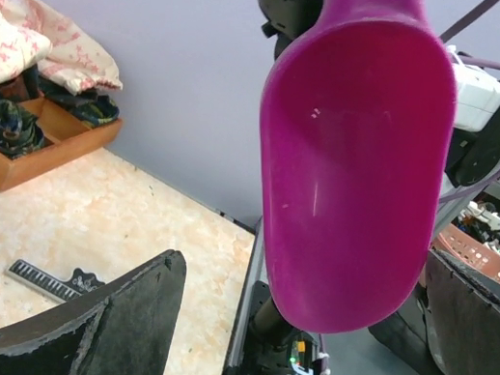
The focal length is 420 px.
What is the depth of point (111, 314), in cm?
9.3
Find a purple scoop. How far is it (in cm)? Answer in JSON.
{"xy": [357, 116], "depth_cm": 12.1}
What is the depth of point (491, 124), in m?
0.437
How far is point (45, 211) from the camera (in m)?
0.545
